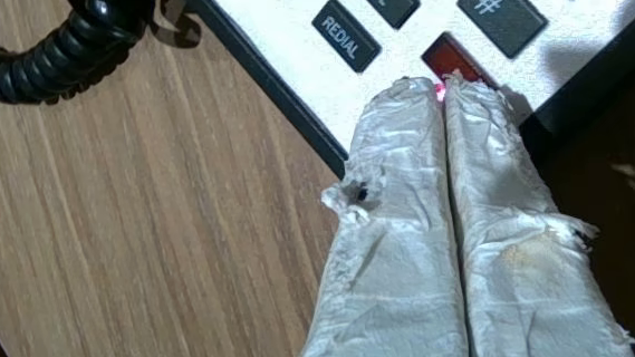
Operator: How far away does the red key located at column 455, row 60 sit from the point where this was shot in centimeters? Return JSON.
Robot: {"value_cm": 14.0}
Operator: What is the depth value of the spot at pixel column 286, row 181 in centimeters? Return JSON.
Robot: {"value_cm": 19.7}
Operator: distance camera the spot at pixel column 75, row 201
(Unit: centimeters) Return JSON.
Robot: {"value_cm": 23.9}
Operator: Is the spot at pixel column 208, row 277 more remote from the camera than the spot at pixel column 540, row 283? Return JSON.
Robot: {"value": true}
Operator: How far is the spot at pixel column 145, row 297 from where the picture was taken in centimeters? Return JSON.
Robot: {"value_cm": 23.2}
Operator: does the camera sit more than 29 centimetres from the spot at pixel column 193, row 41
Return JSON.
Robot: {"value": false}
